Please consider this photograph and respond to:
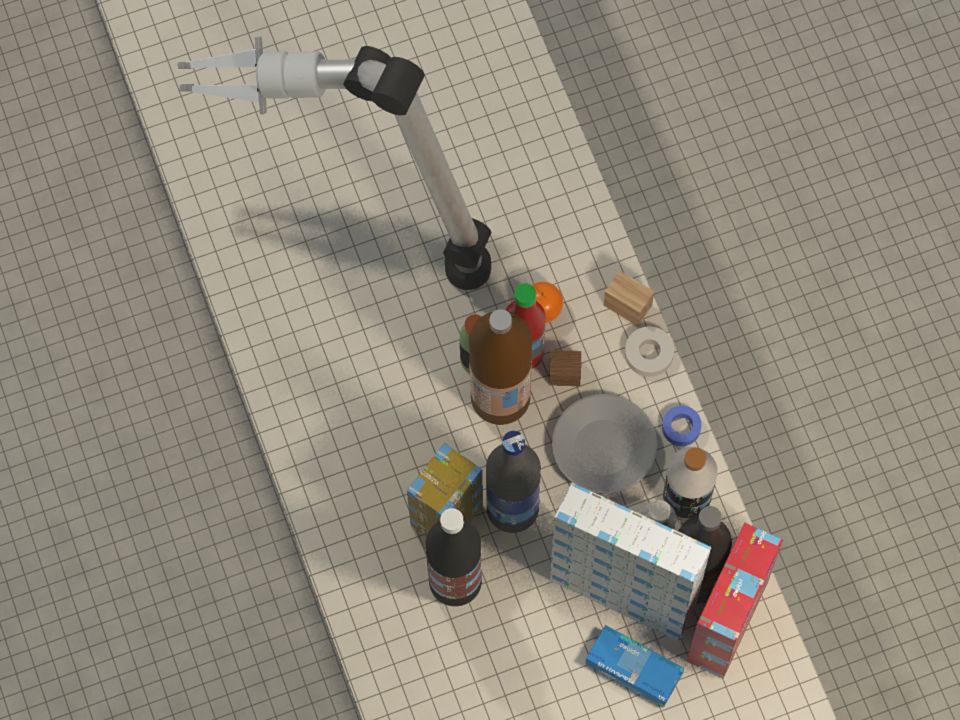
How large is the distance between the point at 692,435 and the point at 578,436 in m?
0.165

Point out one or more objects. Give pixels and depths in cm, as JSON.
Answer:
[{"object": "box", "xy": [627, 561], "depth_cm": 354.5}]

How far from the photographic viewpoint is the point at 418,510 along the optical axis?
3.735 meters

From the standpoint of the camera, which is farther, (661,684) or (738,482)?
(738,482)

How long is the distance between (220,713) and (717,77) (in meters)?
1.441

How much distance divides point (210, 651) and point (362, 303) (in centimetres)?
78.6

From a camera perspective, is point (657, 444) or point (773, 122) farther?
point (773, 122)

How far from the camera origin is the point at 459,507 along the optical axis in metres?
3.716

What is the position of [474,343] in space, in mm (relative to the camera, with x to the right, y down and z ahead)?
(-8, -23, 3676)

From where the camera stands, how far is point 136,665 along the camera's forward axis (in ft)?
14.511

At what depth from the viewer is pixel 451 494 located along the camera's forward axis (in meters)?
3.681

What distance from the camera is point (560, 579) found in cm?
378.0

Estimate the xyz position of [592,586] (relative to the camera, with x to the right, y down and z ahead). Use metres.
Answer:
(0.157, 0.317, 3.734)

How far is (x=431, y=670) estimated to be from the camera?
12.358ft

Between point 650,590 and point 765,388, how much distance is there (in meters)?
1.037

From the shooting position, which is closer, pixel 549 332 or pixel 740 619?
pixel 740 619

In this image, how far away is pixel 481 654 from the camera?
3.774 meters

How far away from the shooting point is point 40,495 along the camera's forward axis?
4527 mm
